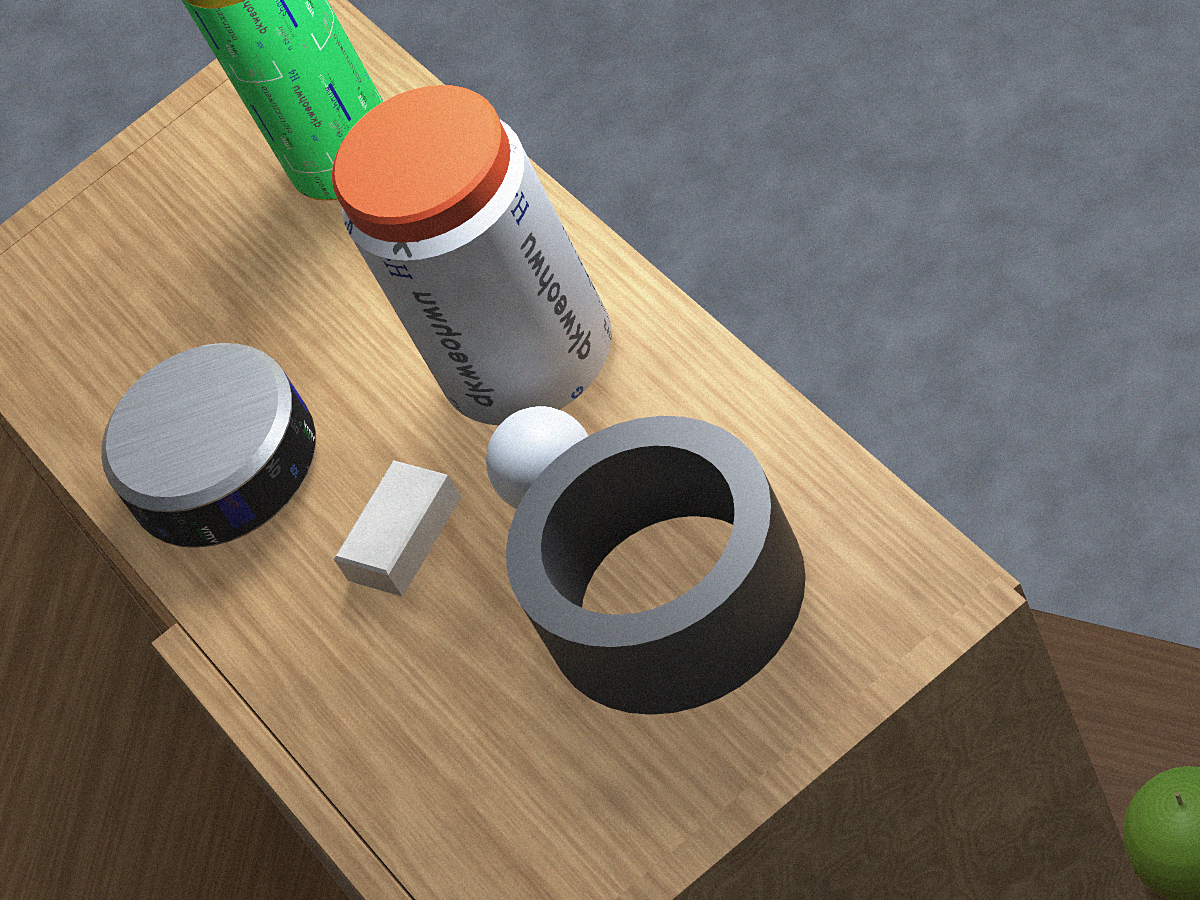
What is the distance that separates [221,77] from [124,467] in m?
0.251

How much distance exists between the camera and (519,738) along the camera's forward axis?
4.109ft

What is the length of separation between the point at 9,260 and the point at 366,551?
290mm

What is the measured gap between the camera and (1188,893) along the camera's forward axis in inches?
70.58

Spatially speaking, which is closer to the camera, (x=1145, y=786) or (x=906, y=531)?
(x=906, y=531)

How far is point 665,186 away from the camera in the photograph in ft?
11.650

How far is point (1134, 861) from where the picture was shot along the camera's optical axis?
180.6cm

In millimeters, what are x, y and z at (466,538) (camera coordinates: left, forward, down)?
(53, 1318, 35)

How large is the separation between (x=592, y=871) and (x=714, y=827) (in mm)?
48

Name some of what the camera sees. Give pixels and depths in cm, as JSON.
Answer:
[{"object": "can", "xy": [209, 445], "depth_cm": 134.4}, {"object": "block", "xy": [397, 528], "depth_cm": 130.8}]

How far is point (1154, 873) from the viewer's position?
1.794 m

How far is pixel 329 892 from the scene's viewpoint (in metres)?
1.883

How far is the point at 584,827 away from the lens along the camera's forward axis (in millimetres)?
1219

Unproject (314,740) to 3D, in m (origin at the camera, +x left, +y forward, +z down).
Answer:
(0.111, 1.283, 0.113)

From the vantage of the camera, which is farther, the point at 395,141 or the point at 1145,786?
the point at 1145,786

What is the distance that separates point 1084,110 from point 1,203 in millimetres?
1290

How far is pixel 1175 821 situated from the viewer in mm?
1785

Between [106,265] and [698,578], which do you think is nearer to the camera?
[698,578]
